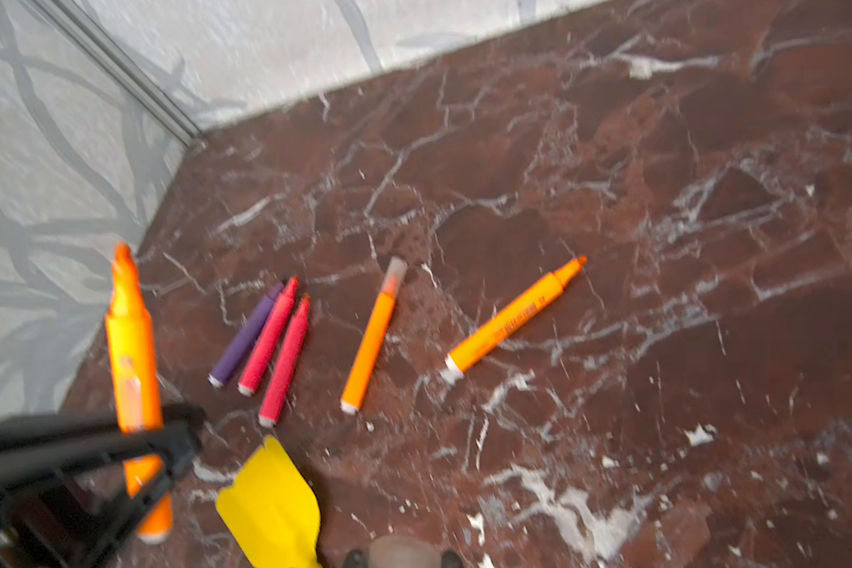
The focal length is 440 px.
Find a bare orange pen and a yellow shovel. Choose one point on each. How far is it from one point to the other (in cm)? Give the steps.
Bare orange pen: at (467, 354), depth ≈ 32.7 cm
Yellow shovel: at (270, 509), depth ≈ 34.9 cm
Gap in the image plane ≈ 19.1 cm
Depth gap = 34.9 - 32.7 = 2.2 cm
Distance = √(gap in the image plane² + depth gap²) = √(19.1² + 2.2²) = 19.2 cm
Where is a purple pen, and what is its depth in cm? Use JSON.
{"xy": [248, 334], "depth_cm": 45.2}
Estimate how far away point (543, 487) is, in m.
0.28
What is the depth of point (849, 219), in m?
0.26
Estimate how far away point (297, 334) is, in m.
0.42
